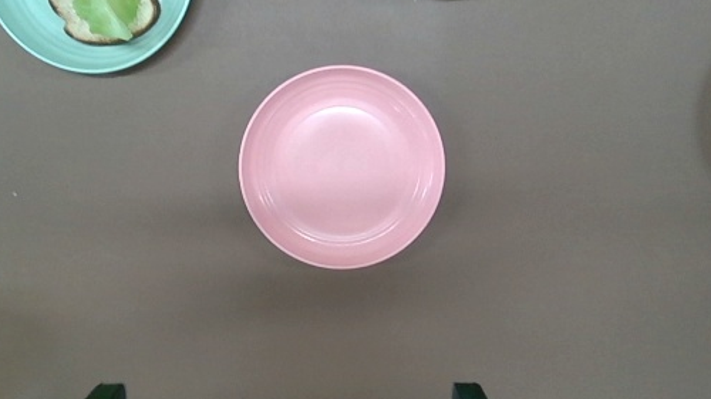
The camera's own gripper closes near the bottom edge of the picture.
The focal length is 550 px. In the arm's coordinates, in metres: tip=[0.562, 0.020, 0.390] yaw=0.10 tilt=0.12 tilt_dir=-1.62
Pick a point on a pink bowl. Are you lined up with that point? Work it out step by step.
Pink bowl: at (341, 154)
Going straight down, the gripper lands at: (322, 170)
Gap right in the picture ≈ 0.020 m
Gap up in the picture ≈ 0.016 m
Picture right, in the arm's axes = (cos(yaw), sin(yaw)) = (cos(0.10), sin(0.10)) = (0.995, 0.100)
Picture up, in the arm's axes = (-sin(yaw), cos(yaw)) = (-0.100, 0.995)
Move = gap right × picture right + gap up × picture up = 0.020 × (0.995, 0.100) + 0.016 × (-0.100, 0.995) = (0.018, 0.018) m
New position = tip + move = (0.562, 0.020) + (0.018, 0.018) = (0.580, 0.038) m
Distance to move = √(0.018² + 0.018²) = 0.025 m
Lined up (within 0.02 m)? 0.025 ≥ 0.02, so no
